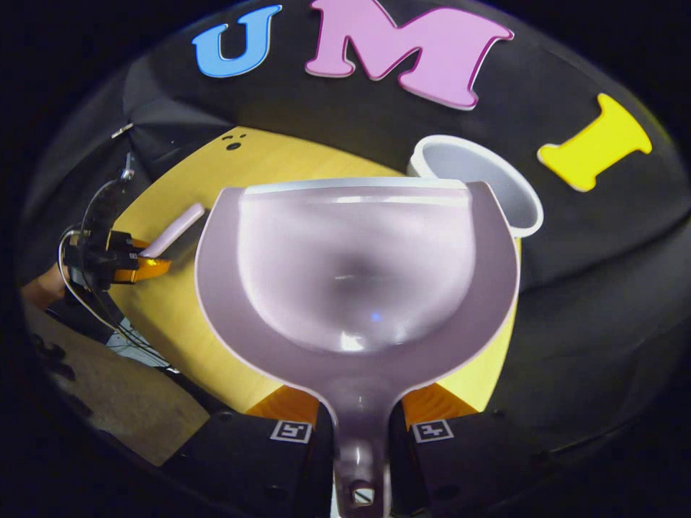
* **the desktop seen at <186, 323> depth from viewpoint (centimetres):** 36
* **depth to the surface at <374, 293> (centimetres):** 16
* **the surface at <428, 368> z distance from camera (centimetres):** 11
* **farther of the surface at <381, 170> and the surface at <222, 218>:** surface at <381, 170>
